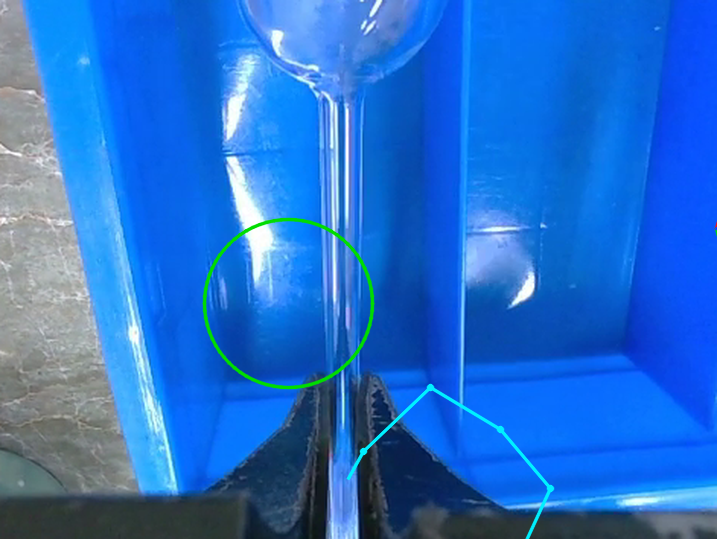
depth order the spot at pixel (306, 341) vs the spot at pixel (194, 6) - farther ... The spot at pixel (306, 341).
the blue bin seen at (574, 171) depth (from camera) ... 9 inches.
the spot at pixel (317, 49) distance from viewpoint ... 5 inches.
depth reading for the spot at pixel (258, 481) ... 3 inches.
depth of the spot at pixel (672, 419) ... 8 inches.
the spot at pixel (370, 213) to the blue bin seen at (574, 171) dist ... 3 inches.
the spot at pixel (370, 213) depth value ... 8 inches.
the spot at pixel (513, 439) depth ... 8 inches.
